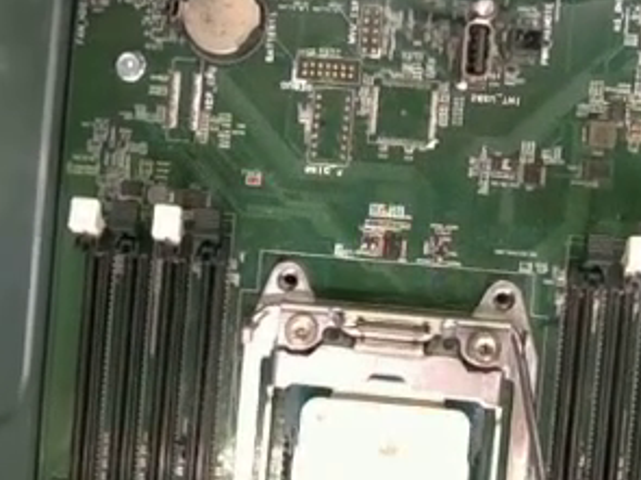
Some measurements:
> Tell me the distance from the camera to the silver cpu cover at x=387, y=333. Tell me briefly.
Approximately 21.9 cm.
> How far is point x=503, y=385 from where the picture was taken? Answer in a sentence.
Point x=503, y=385 sits about 22.1 cm away.
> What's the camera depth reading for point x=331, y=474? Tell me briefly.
21.8 cm, roughly.
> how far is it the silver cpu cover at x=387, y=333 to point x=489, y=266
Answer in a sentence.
I'd say 3.2 cm.
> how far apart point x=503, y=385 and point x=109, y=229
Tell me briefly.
Just about 10.8 cm.
